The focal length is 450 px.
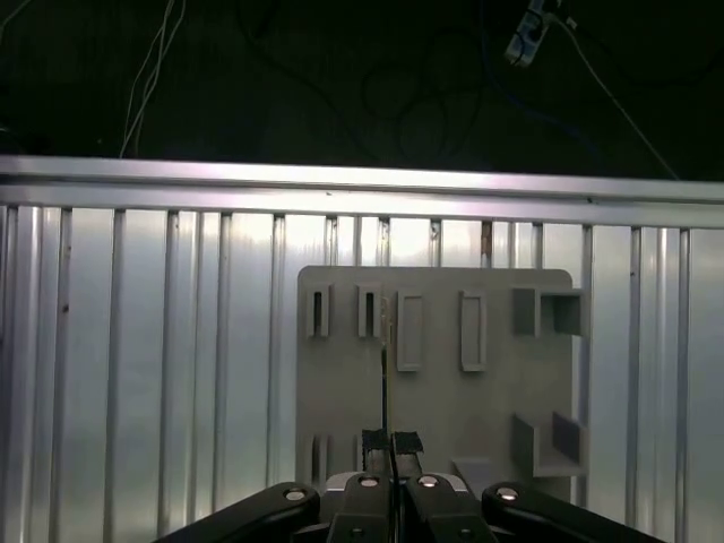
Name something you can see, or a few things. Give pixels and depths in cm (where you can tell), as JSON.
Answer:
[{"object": "plate", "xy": [499, 396], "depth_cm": 33.5}, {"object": "ram", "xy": [385, 362]}]

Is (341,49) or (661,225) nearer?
(661,225)

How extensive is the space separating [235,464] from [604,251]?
1.074 feet

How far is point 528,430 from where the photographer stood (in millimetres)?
305

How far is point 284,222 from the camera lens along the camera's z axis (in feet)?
1.125

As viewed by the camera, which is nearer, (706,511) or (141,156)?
(706,511)

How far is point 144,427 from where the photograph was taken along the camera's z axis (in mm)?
332

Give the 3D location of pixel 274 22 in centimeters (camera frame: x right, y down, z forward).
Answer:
(-22.8, -68.1, 118.2)

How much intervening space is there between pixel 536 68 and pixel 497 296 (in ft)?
3.643

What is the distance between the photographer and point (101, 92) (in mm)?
1165

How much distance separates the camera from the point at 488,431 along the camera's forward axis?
33.4 cm

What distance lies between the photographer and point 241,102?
46.18 inches

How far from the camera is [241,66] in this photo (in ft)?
3.857

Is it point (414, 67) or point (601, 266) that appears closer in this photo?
point (601, 266)

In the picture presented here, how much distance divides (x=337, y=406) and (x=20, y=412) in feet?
0.773

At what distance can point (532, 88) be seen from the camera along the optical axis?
1.203 m

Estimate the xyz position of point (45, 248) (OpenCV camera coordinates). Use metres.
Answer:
(-0.236, -0.022, 0.332)

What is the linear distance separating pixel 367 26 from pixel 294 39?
19.6cm
